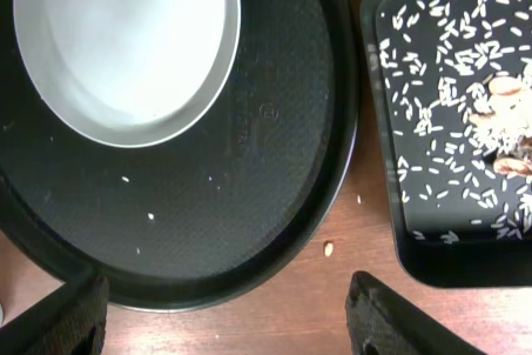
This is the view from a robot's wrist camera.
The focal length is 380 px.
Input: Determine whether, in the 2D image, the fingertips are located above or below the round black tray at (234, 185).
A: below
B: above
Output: A
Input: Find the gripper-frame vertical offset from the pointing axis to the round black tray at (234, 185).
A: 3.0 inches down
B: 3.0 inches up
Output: A
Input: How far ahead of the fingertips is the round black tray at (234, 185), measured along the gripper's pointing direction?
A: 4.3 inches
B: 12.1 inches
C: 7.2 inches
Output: C
